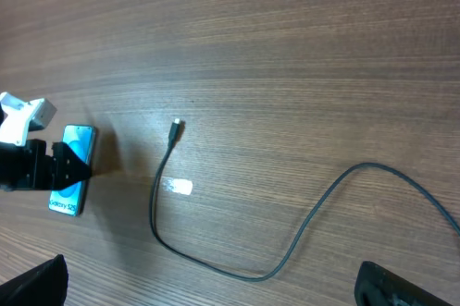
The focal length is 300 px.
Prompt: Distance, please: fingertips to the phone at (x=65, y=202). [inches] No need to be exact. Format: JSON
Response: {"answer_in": 17}

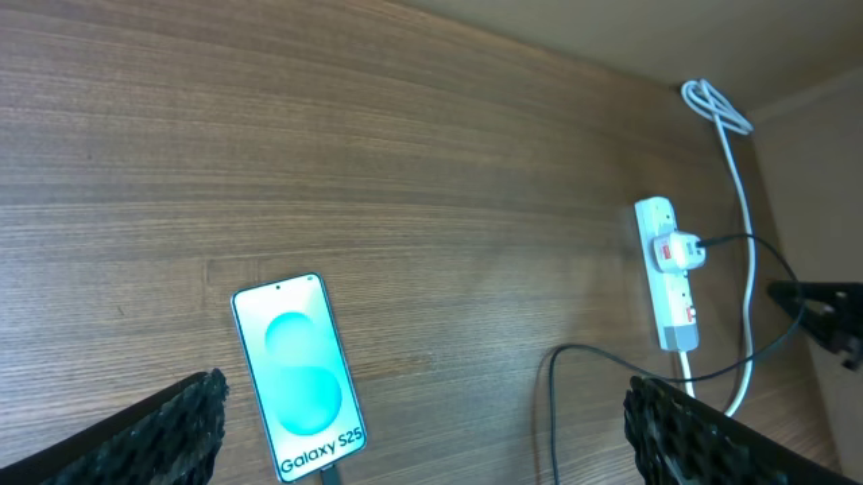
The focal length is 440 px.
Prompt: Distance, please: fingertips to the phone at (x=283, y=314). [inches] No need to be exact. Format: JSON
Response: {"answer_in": 11}

